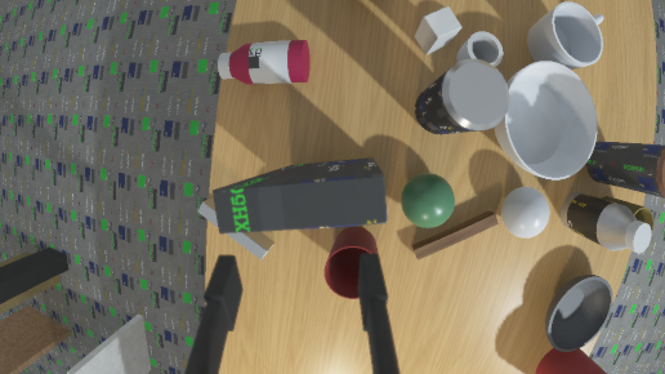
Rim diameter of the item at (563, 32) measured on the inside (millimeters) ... 67 mm
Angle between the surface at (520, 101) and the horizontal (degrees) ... 0°
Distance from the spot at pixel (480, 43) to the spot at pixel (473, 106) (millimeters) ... 148 mm
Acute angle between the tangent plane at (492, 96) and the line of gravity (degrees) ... 90°
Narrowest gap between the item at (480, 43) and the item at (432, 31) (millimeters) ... 13 mm
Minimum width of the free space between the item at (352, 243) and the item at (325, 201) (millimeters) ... 49 mm
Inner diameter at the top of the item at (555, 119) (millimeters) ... 117 mm
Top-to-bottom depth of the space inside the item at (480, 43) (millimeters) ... 42 mm
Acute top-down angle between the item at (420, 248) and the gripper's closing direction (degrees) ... 24°
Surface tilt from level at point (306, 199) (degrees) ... 0°
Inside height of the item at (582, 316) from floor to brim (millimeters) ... 35 mm
